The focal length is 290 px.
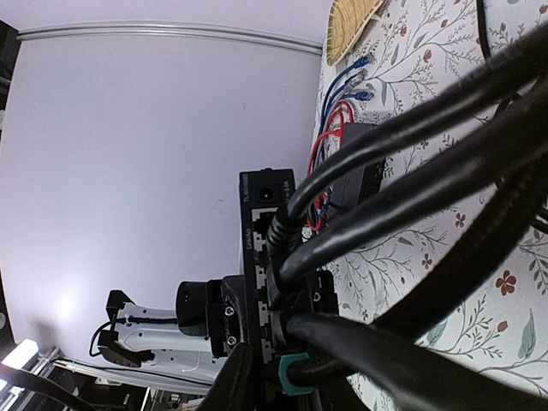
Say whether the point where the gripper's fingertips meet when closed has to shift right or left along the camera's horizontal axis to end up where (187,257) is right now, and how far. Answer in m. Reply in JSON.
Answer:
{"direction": "left", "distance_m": 0.233}

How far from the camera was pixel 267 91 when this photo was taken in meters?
0.723

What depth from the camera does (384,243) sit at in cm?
32.1

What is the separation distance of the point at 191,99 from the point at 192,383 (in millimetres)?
830

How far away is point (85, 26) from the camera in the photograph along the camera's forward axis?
60.0 centimetres

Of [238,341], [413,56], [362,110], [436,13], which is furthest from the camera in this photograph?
[362,110]

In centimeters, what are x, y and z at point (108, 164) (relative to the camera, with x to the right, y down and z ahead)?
(-44.0, -10.3, 67.8)

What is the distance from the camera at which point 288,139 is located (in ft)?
2.447

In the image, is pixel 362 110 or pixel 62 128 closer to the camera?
pixel 362 110

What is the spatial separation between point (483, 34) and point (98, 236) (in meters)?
0.869

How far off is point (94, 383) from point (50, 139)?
2.784 feet

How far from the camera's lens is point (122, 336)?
1.062ft

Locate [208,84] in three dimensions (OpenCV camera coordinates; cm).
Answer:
(-17.3, -30.8, 69.7)

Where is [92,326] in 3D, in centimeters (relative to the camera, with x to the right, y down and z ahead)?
(-56.0, 37.4, 71.4)

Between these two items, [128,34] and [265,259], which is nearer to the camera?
[265,259]

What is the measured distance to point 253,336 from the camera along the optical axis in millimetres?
100

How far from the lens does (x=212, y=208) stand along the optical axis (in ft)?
2.414

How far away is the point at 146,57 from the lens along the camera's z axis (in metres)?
0.660

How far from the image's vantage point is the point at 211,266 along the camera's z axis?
75.2cm

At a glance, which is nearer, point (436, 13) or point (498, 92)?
point (498, 92)

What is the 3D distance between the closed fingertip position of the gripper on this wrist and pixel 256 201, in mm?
63

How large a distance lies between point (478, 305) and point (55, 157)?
3.025 ft

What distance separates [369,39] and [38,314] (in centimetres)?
115.0

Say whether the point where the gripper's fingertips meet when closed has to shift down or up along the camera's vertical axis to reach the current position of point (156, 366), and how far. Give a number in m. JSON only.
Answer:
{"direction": "down", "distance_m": 0.231}

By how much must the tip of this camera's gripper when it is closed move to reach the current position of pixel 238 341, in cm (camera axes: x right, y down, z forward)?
(-2.7, 4.1, 9.0)

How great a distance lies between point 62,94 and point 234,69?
0.499m

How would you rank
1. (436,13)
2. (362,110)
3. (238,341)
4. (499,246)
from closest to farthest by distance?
(499,246) → (238,341) → (436,13) → (362,110)
